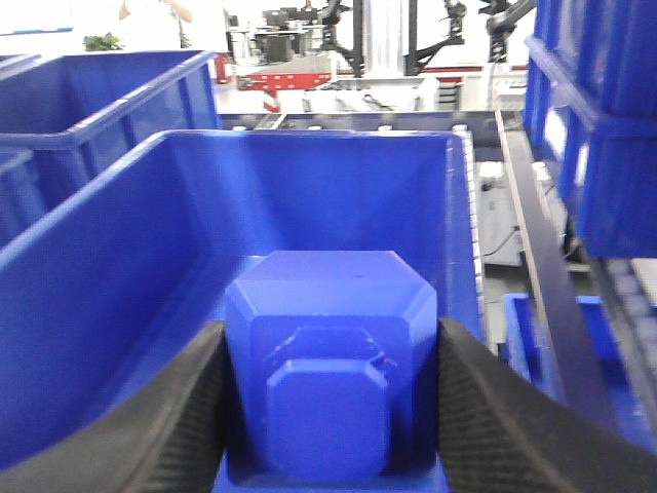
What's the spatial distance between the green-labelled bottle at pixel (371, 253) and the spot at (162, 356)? not in frame
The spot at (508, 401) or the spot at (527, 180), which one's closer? the spot at (508, 401)
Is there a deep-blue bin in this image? yes
